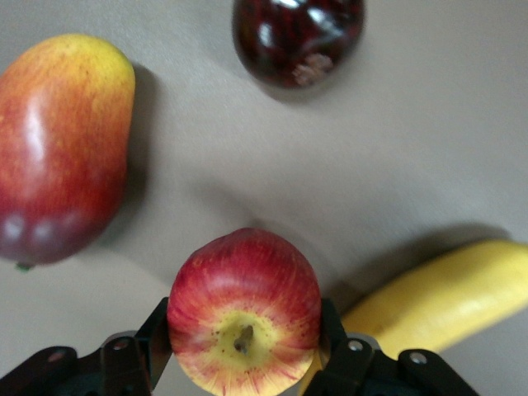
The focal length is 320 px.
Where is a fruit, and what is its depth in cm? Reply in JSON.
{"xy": [67, 92], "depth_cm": 13.9}
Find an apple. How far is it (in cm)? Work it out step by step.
Pixel: (244, 307)
Edge pixels: (167, 311), (320, 311)
Span in pixels = 320 - 167 = 153 px
Real span ≈ 6.3 cm
Distance = focal length · real span / span in pixels = 320 · 6.3 / 153 = 13.2 cm
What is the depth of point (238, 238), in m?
0.141
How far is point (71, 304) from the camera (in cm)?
21.1
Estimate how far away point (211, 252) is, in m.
0.137
